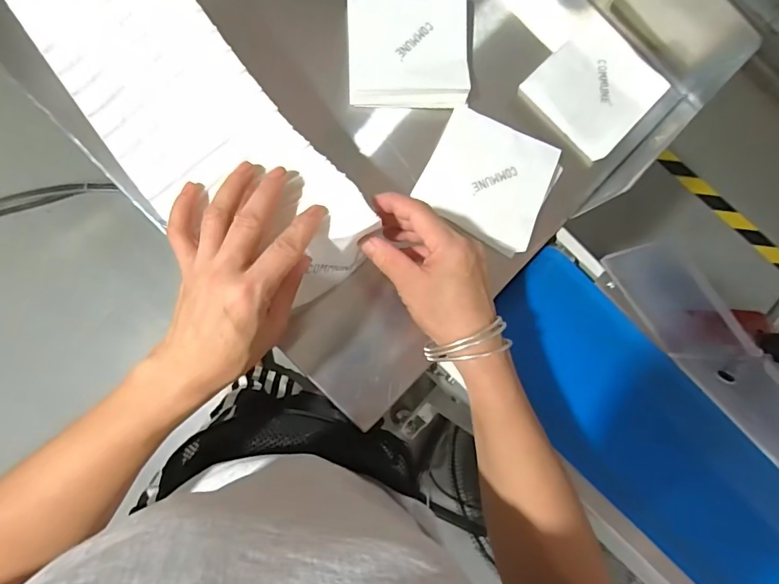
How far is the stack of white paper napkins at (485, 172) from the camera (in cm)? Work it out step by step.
Edges: (432, 154), (541, 209)
True span ≈ 12.2 cm
Apparent span = √((541 − 432)² + (209 − 154)²) = 122 px
Focal length ≈ 460 px
Depth = focal length × true span / apparent span = 460 × 12.2 / 122 = 46.0 cm
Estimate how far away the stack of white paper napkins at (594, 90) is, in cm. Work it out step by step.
Edges: (556, 128), (634, 50)
True span ≈ 11.8 cm
Apparent span = √((634 − 556)² + (128 − 50)²) = 110 px
Depth = focal length × true span / apparent span = 460 × 11.8 / 110 = 49.3 cm
